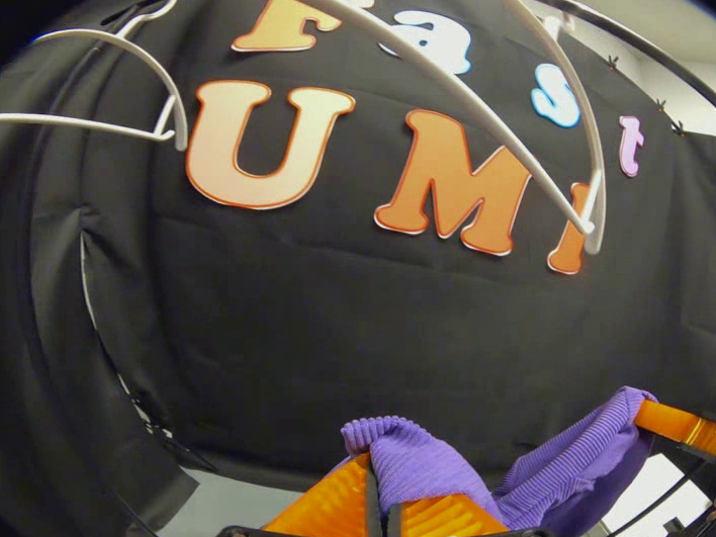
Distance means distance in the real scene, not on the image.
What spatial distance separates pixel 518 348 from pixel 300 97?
37.74 inches

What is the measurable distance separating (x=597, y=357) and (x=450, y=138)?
1.025 m

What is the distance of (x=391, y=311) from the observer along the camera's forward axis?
2.501ft

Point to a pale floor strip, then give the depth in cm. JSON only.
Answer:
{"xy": [216, 511], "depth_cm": 72.4}

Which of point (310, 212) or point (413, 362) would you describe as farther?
point (413, 362)

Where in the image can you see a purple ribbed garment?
(551,469)

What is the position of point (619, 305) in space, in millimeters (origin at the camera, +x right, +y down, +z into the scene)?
(947, 127, 888)

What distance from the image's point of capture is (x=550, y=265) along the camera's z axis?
0.804 metres

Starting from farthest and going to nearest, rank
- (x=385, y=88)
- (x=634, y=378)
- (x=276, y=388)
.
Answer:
(x=634, y=378) → (x=276, y=388) → (x=385, y=88)

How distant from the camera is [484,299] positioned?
0.797 meters

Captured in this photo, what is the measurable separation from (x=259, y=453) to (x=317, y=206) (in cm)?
87.6

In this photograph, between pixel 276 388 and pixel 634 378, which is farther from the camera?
pixel 634 378

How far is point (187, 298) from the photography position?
703mm

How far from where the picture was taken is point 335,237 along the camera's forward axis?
0.699 meters

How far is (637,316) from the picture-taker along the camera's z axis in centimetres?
91.7

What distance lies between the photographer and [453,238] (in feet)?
2.417

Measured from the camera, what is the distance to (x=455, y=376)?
84.7 centimetres

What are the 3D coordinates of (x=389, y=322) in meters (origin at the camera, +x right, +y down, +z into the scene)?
(0.076, 0.147, 0.768)

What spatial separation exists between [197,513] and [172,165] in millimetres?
1200
